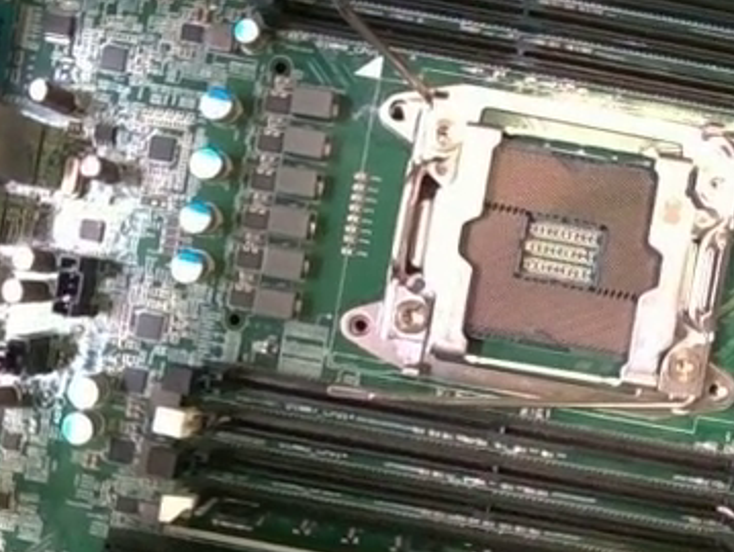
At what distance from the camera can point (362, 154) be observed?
0.209 meters

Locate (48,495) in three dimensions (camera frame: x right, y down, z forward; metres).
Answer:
(-0.084, 0.058, 0.216)

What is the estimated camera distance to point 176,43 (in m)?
0.214

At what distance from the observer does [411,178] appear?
0.203m

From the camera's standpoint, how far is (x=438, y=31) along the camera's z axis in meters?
0.203

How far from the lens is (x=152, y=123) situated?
0.214 metres

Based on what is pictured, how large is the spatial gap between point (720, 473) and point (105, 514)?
15.9 centimetres

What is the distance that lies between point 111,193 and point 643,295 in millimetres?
140

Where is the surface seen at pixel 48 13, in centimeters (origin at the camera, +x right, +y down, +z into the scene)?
(-8.3, -6.8, 21.5)

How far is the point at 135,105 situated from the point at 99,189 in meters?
0.024

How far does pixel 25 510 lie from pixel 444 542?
0.363 feet

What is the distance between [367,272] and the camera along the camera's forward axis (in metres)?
0.209

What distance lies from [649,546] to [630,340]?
0.174 ft

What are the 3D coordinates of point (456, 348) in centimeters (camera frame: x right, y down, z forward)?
(2.3, 1.8, 20.1)

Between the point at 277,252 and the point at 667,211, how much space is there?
9.9 cm

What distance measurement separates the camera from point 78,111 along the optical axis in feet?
0.708

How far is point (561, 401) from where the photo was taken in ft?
0.667

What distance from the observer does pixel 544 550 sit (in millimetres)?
200
